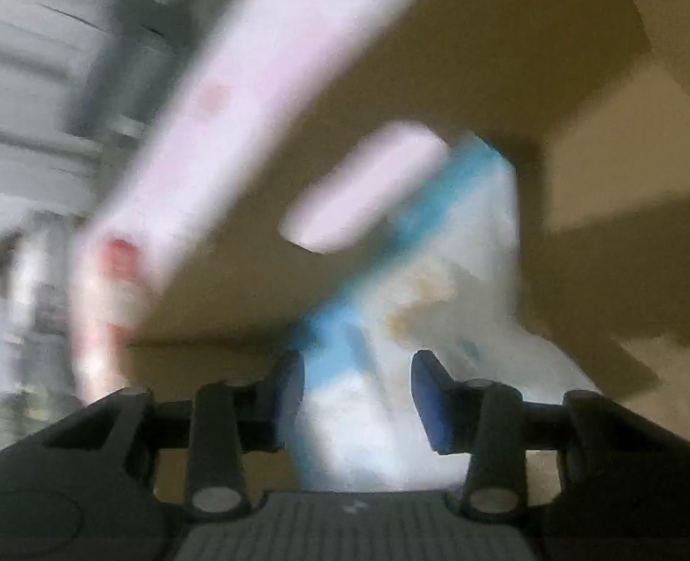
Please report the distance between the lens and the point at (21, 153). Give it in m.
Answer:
About 2.333 metres.
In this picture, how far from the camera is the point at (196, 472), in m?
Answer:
0.065 metres from the camera.
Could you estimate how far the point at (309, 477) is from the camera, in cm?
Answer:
That's 24.4 centimetres.
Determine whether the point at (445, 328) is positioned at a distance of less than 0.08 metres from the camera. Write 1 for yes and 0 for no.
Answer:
0
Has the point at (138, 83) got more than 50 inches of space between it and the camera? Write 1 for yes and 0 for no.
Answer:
1
